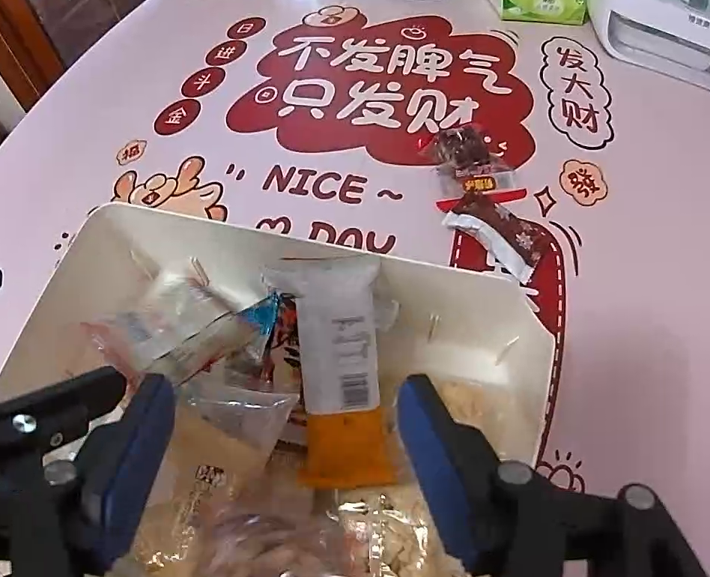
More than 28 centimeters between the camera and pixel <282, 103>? yep
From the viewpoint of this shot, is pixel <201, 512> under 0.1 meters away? nope
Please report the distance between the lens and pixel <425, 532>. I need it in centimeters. ~22.8 centimeters
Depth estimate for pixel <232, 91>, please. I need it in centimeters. ~48.0 centimeters
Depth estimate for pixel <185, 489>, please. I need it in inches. ~8.5 inches
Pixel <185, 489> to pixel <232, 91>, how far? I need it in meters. ~0.432 meters
